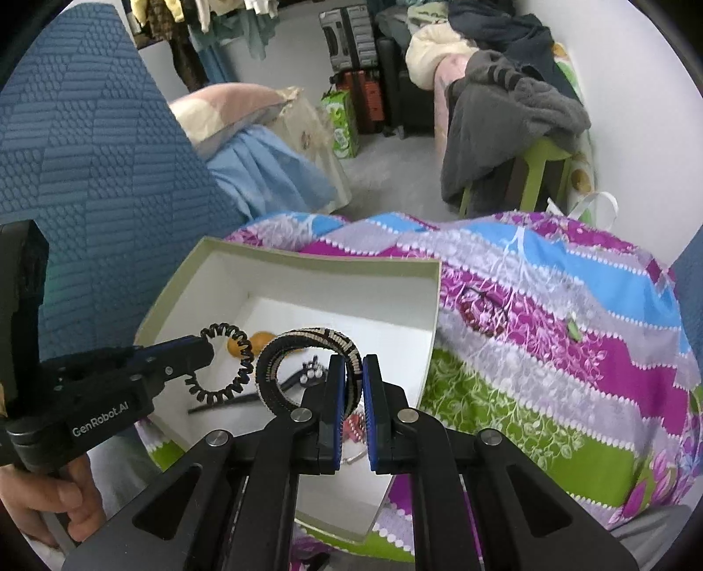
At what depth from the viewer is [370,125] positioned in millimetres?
1367

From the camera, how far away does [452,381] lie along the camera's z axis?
21.7 centimetres

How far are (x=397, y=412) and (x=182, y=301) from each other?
0.250 metres

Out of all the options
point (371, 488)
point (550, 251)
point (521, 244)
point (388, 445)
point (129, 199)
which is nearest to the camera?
point (388, 445)

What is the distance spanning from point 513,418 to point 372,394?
18.7cm

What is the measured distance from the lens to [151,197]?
0.233 metres

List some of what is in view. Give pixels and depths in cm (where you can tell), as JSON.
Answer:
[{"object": "black-and-cream patterned bangle", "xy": [303, 351]}, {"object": "dark red bead bracelet", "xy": [481, 309]}, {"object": "colourful floral cloth", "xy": [548, 333], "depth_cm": 22.7}, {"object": "black spiral hair tie", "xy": [229, 369]}]

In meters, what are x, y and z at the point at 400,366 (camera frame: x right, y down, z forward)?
(0.048, 0.069, 0.244)

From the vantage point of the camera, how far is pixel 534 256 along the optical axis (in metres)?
0.275

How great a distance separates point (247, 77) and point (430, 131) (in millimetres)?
1600

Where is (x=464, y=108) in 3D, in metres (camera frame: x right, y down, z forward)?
(0.306, -0.491, 0.545)

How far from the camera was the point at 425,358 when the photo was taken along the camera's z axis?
9.56 inches

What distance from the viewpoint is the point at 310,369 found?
25.9cm

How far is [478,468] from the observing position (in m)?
0.057

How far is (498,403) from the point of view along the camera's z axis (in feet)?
0.653

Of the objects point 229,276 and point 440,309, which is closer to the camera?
point 440,309

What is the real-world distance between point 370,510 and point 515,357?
0.631 feet

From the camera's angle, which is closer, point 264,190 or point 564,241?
point 564,241
